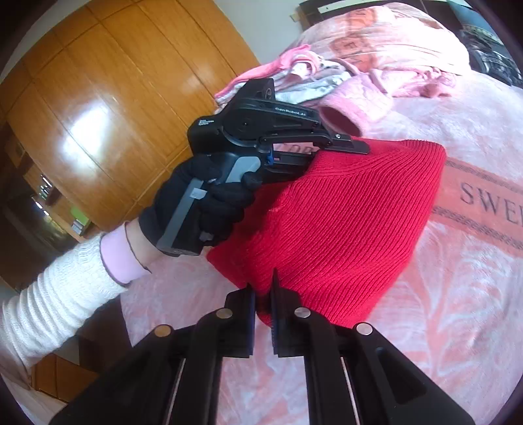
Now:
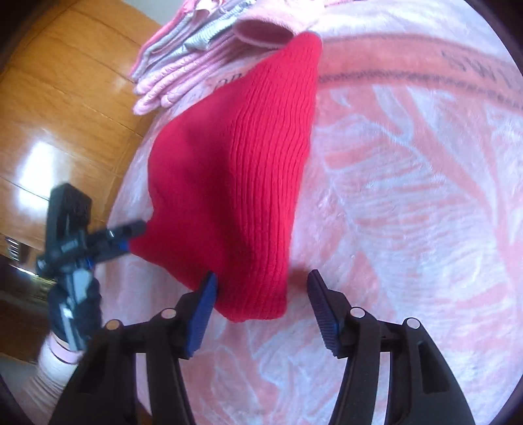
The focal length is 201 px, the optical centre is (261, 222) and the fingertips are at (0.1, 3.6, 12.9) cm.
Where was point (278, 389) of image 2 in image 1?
[274, 373]
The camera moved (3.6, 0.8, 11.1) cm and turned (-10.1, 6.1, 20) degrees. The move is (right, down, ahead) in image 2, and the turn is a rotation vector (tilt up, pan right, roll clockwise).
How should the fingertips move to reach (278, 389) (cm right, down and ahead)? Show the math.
Same point in image 1: (274, 373)
Lens distortion: large, but it has little effect on this depth
Without the rotation = (274, 373) rotated by (10.1, -6.1, -20) degrees = (292, 315)
Shift in y = 315 - 389 = -74 px
Pixels from centre = 315 - 222 = 93 px
Depth = (focal length × move down - pixels from centre × move ahead) / shift = (201 × 0.8 - 93 × 11.1) / (-74) = (160.8 - 1032.3) / (-74) = -871.5 / (-74) = 11.8 cm
Right of the camera ≈ 1.3 cm
Down from the camera ≈ 13.2 cm
From the fingertips = (right, down, depth) - fingertips = (1.3, 13.2, 11.8) - (0.1, 3.6, 12.9) = (1.2, 9.6, -1.1) cm
Between the fingers? no
